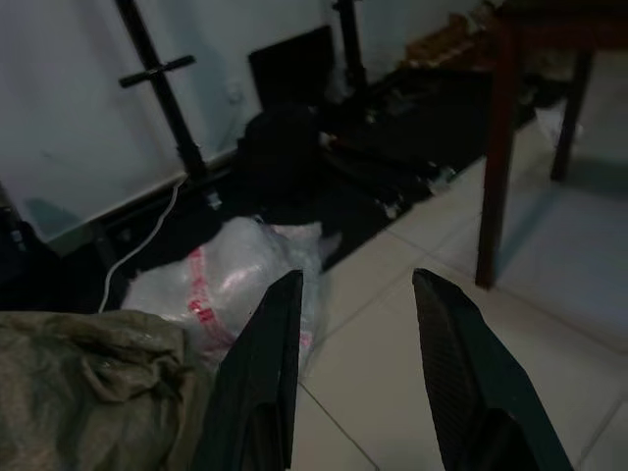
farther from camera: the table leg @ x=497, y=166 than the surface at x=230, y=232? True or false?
false
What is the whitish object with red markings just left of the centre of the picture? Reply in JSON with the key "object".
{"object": "plastic-wrapped package"}
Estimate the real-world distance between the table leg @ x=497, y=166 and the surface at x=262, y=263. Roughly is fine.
0.52 metres
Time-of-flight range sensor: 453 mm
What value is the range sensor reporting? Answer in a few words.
453 mm
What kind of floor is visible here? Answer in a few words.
Pale tiled floor
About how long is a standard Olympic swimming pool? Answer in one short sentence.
An Olympic swimming pool is 50 metres long.
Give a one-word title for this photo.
Clutter
